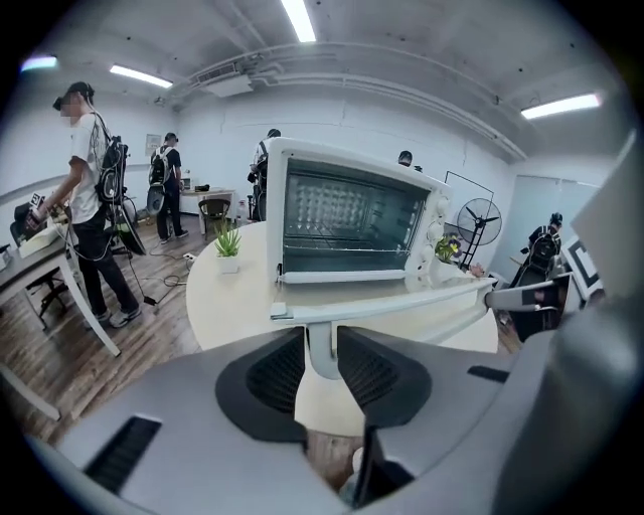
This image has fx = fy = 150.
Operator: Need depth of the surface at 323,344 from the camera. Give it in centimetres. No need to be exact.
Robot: 11 cm
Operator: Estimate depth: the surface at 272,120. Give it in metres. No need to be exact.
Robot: 2.26 m
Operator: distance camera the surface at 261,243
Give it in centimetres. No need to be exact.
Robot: 50 cm
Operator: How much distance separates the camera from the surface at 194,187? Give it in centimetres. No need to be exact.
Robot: 222 cm
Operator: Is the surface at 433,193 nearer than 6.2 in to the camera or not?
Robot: No
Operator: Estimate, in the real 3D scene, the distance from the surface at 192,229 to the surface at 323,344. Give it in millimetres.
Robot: 3423 mm
